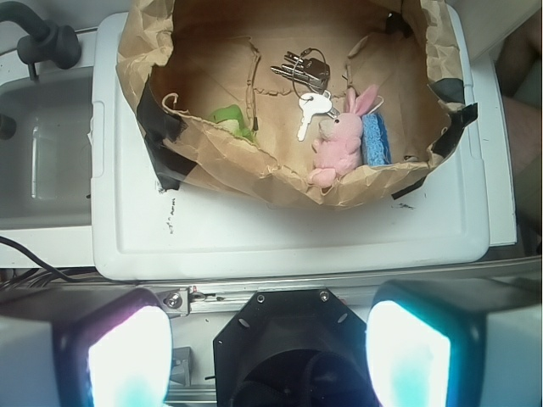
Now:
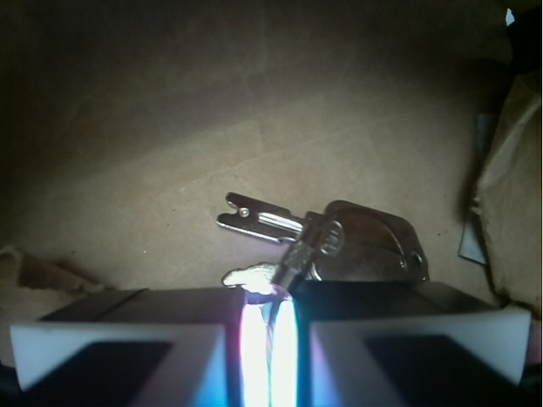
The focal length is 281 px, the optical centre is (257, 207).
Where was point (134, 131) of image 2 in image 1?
[274, 22]
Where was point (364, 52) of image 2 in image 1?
[336, 17]
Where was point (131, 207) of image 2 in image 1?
[268, 39]
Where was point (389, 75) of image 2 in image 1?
[342, 26]
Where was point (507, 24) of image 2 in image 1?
[387, 17]
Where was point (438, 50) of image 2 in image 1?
[360, 22]
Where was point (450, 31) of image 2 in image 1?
[366, 17]
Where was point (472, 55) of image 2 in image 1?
[372, 25]
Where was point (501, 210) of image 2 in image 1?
[357, 67]
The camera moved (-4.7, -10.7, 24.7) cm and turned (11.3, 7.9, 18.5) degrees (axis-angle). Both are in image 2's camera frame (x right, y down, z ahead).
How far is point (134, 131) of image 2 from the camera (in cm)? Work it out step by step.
Same point in image 1: (274, 22)
Lens distortion: too large to triangulate
Depth by eye ~ 6.8 cm
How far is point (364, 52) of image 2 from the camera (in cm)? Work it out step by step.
Same point in image 1: (336, 17)
Lens distortion: too large to triangulate
Depth by eye ~ 7.6 cm
